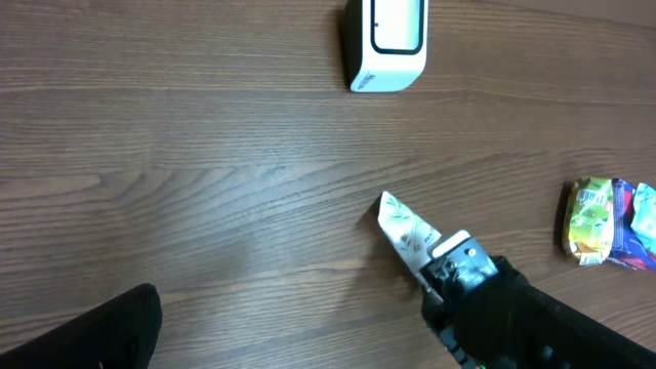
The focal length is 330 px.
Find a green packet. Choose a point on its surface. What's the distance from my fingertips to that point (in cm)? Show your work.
Where the fingertips would meet: pixel (326, 303), depth ≈ 9.5 cm
Green packet: pixel (588, 229), depth ≈ 50.7 cm
Ahead = object depth - fingertip depth = 50.7 - 9.5 = 41.2 cm
Right of the fingertips ≈ 39.9 cm
Down from the fingertips ≈ 3.3 cm
Distance = sqrt(ahead^2 + right^2 + down^2) = sqrt(41.2^2 + 39.9^2 + 3.3^2) = 57.4 cm
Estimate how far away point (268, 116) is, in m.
0.390
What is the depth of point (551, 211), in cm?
54.2
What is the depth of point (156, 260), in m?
0.331
